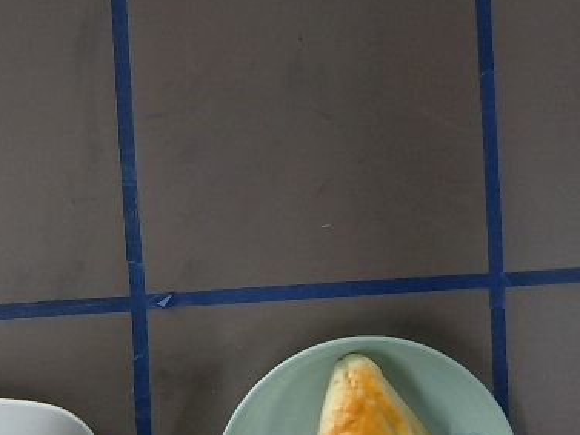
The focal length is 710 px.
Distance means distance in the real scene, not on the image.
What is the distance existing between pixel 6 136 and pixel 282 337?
0.222 m

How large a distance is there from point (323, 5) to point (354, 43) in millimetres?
32

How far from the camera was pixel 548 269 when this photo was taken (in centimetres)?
49.5

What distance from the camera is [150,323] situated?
45.9 centimetres

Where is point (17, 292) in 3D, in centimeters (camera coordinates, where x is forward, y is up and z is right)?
(44.6, -4.9, -17.5)

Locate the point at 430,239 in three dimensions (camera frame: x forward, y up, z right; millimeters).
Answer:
(483, -14, 92)

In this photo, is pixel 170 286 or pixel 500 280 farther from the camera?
pixel 500 280

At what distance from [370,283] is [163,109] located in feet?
0.581

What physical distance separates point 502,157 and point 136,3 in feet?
0.856

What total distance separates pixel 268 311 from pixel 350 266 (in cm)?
6.1

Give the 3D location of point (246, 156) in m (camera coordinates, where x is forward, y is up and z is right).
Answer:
(0.463, 0.040, -0.028)

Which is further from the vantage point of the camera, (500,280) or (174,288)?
(500,280)

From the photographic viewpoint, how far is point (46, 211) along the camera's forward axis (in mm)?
446

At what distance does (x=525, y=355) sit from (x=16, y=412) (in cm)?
33.2

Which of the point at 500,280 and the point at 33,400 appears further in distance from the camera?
the point at 500,280

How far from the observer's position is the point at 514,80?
1.593 ft

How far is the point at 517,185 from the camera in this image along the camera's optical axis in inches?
19.26

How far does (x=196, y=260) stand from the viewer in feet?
1.513

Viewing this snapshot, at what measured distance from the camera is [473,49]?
18.93 inches

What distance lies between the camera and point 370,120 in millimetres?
473

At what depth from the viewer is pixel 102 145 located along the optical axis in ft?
1.475
